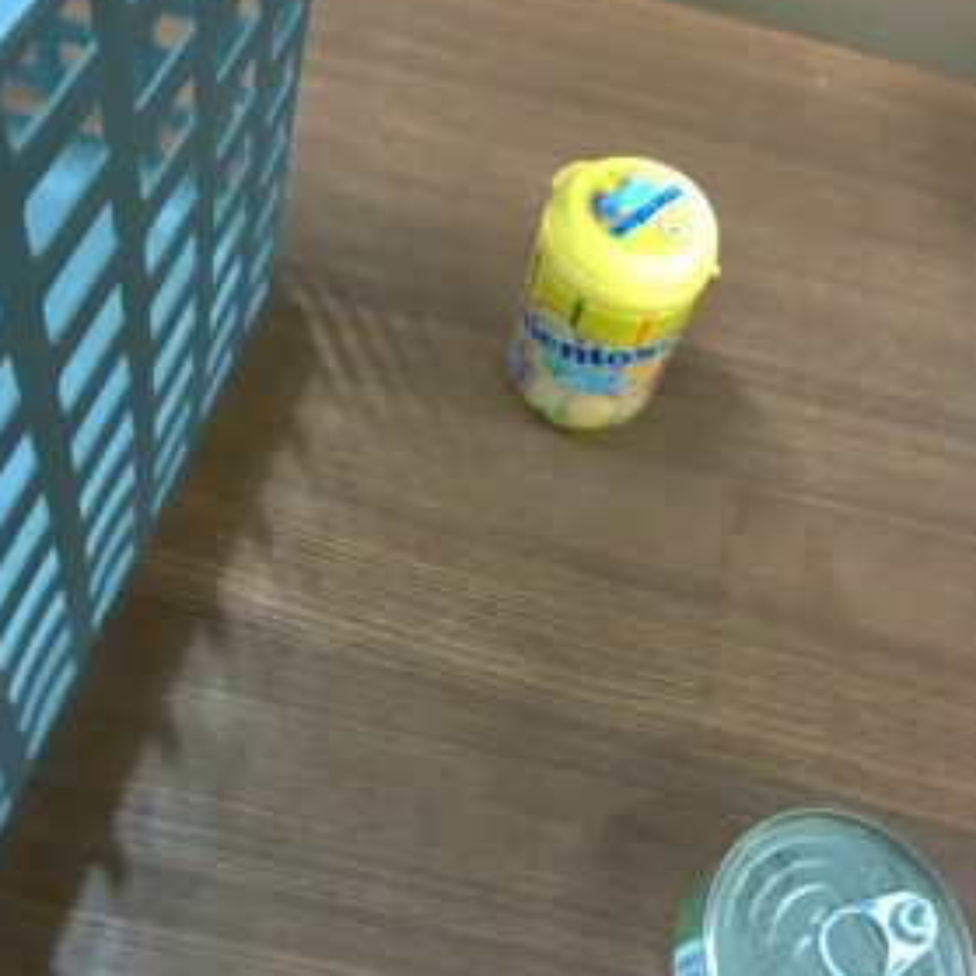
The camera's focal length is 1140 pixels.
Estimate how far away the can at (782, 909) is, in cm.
31.4
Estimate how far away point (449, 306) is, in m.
0.45
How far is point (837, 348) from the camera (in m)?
0.46
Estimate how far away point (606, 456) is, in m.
0.42
